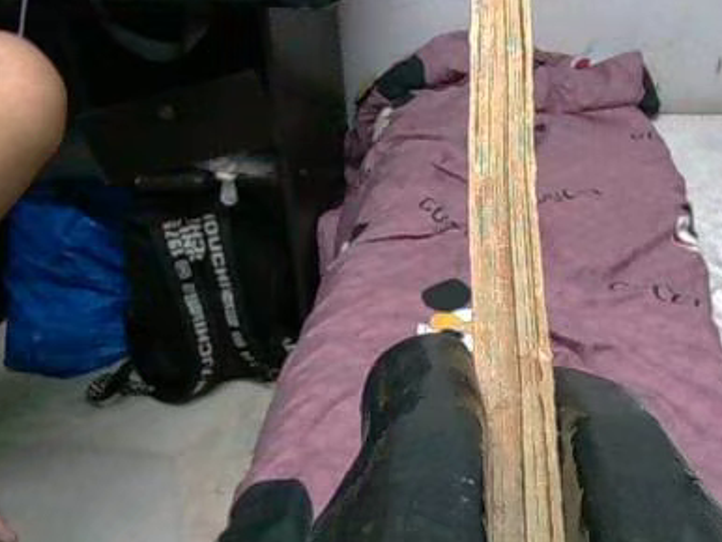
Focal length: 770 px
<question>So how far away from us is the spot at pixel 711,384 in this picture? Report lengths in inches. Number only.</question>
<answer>24.7</answer>
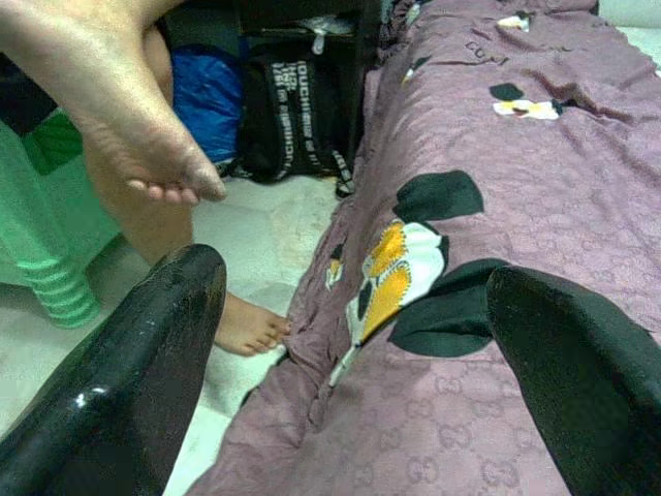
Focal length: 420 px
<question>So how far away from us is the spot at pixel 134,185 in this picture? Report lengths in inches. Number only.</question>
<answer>16.9</answer>
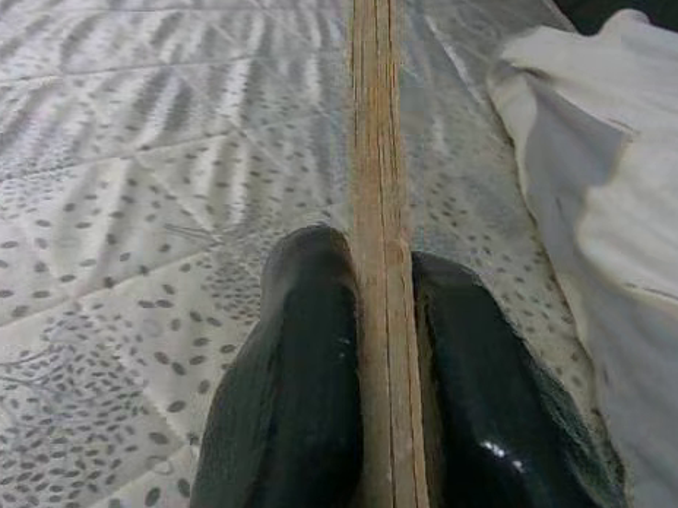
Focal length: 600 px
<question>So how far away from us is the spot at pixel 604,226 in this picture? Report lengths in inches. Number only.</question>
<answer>16.1</answer>
